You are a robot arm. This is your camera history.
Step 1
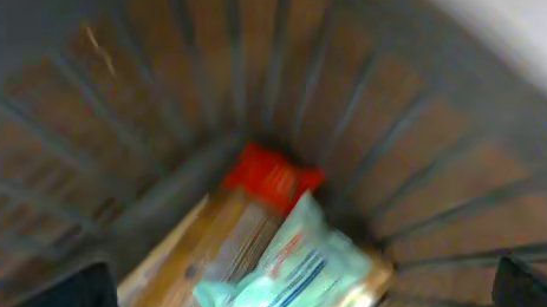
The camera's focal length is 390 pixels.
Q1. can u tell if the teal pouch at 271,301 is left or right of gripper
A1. left

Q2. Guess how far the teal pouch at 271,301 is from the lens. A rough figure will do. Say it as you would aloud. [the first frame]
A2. three hundred thirty-one millimetres

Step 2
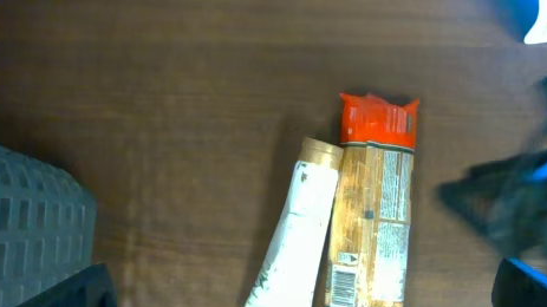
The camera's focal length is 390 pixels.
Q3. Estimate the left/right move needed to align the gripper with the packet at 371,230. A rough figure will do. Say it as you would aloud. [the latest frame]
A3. sixty-nine millimetres right

